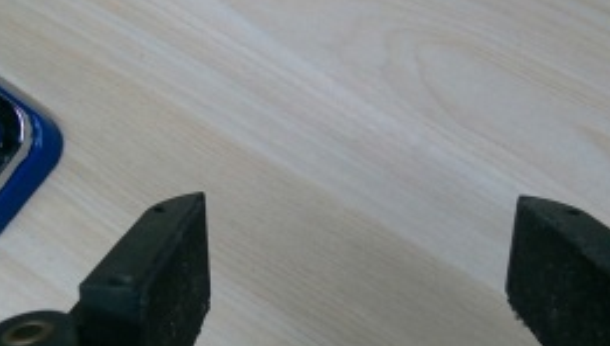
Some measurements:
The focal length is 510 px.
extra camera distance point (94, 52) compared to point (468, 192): 3.3cm
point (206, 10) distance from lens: 21.6cm
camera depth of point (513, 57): 19.7cm
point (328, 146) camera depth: 19.3cm
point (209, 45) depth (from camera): 21.1cm
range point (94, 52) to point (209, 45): 4.9cm
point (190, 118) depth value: 20.1cm
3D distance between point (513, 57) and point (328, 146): 8.0cm
